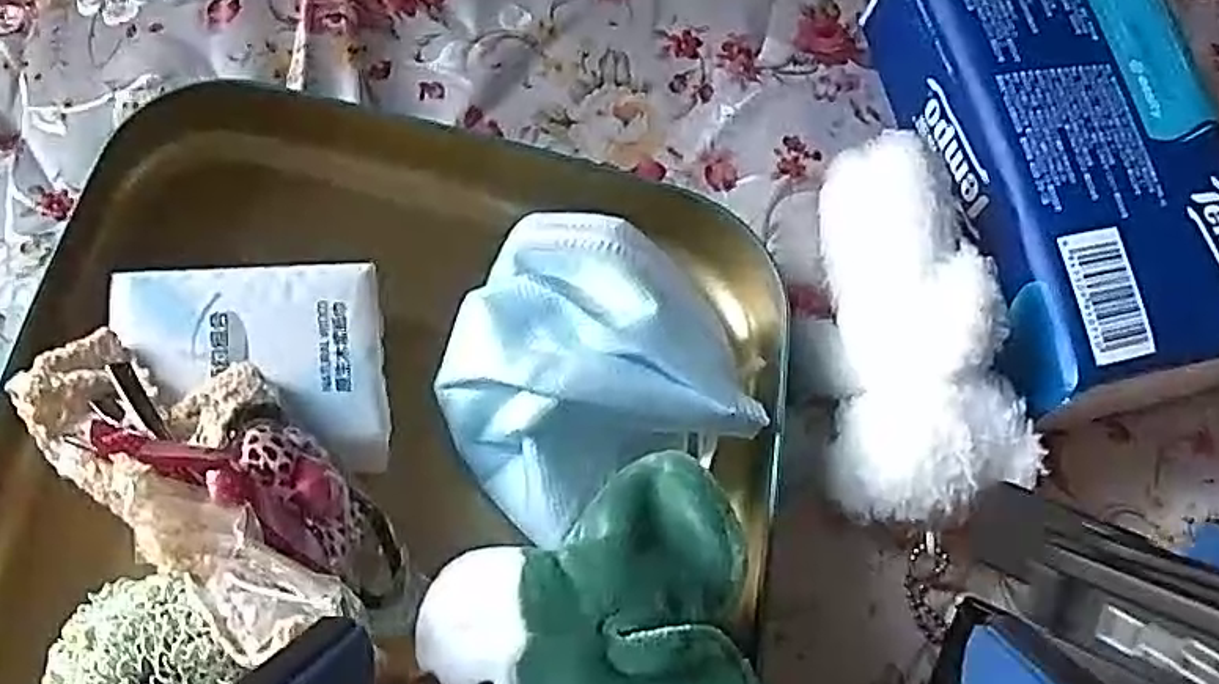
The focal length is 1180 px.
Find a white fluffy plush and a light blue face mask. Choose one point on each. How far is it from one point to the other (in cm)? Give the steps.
White fluffy plush: pixel (905, 364), depth ≈ 31.7 cm
Light blue face mask: pixel (581, 364), depth ≈ 29.7 cm
Offset across the image ≈ 8.7 cm
Depth offset = 31.7 - 29.7 = 2.0 cm
Straight-line distance = √(offset across the image² + depth offset²) = √(8.7² + 2.0²) = 8.9 cm
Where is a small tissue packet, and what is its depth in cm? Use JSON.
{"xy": [274, 346], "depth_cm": 28.7}
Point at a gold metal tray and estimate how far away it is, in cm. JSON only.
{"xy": [228, 172], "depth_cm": 33.3}
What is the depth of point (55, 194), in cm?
32.1
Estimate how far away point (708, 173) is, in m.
0.375
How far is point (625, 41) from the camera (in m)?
0.384
